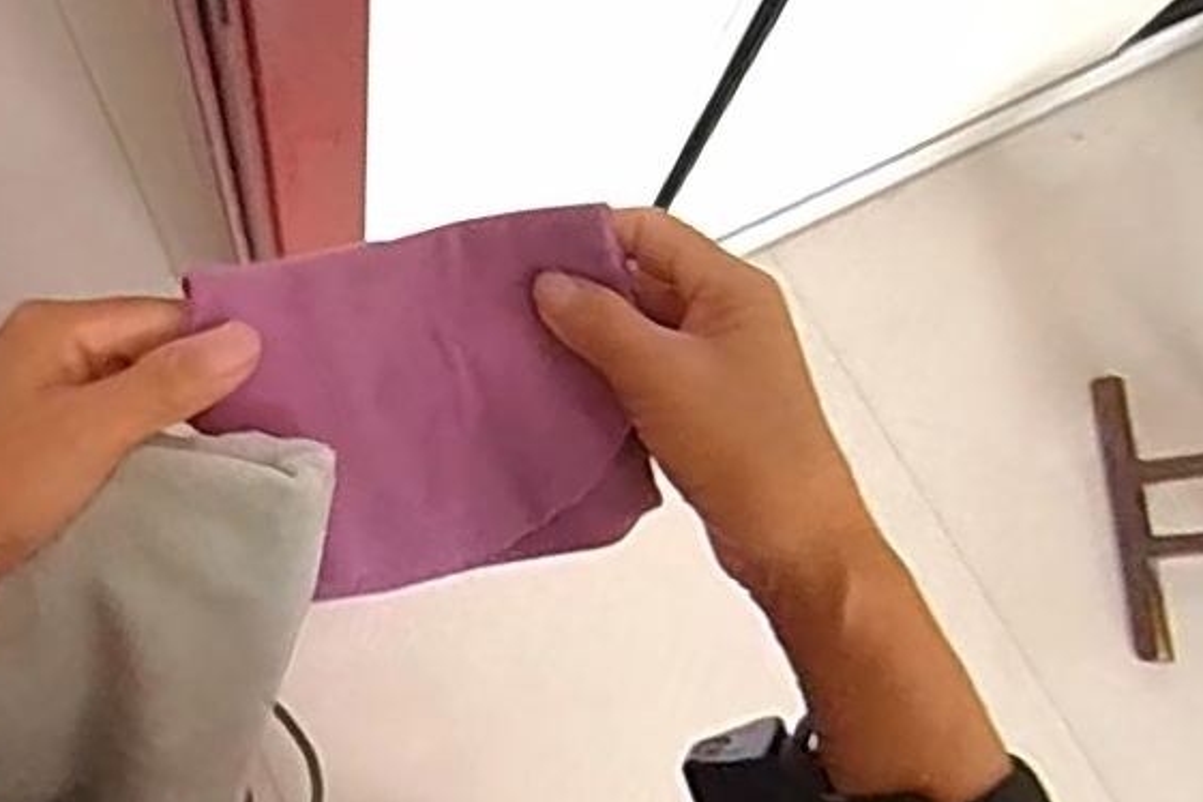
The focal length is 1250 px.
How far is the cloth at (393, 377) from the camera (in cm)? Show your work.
Opposite edges: (194, 324), (618, 245)
Real size ≈ 13.9 cm
Apparent size = sqrt((618 - 194)^2 + (324 - 245)^2) = 431 px
Depth = focal length * real size / apparent size = 1250 * 13.9 / 431 = 40.3 cm
